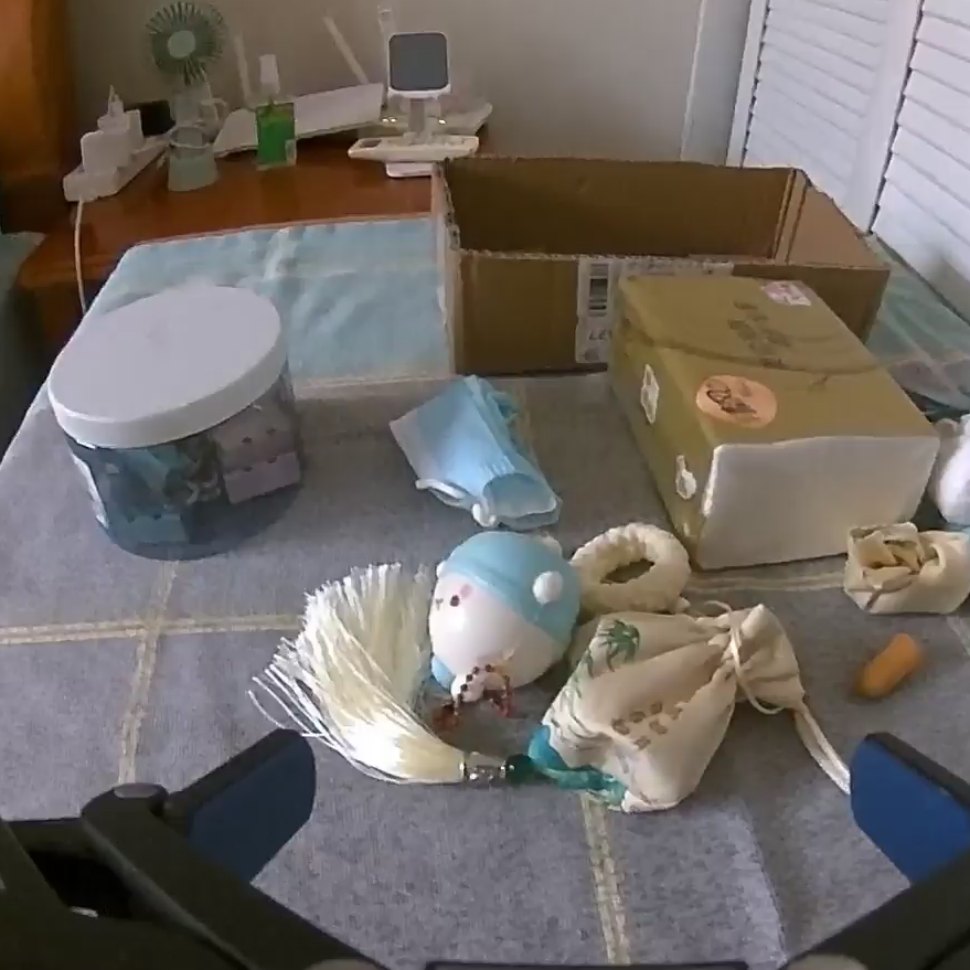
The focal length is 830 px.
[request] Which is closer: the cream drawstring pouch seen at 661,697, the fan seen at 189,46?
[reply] the cream drawstring pouch
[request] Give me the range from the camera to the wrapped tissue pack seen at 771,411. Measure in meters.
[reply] about 0.286 meters
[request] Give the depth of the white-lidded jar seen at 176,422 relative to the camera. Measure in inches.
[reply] about 10.1 inches
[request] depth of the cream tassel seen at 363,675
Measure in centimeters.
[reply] about 25.5 centimeters
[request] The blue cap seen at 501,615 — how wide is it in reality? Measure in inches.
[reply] about 1.8 inches
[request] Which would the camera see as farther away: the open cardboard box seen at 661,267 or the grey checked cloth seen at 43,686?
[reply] the open cardboard box
